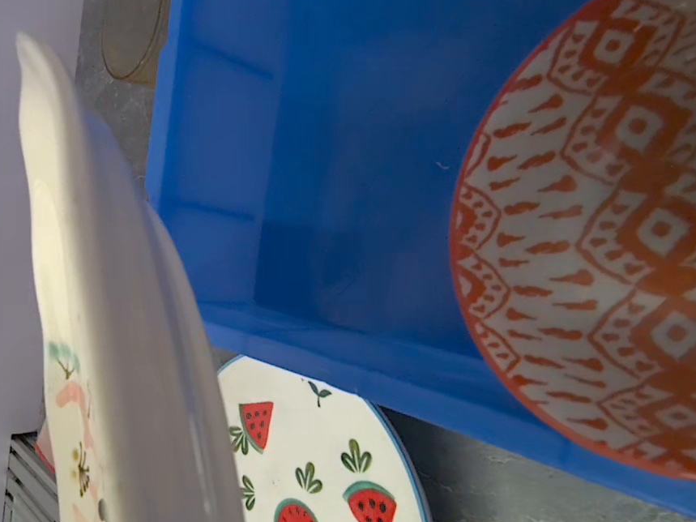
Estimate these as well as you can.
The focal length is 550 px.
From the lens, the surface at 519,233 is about 0.201 m away.
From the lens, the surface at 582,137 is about 0.200 m away.
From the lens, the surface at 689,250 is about 0.195 m away.
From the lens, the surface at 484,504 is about 0.300 m away.
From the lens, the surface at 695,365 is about 0.183 m away.
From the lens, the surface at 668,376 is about 0.183 m away.
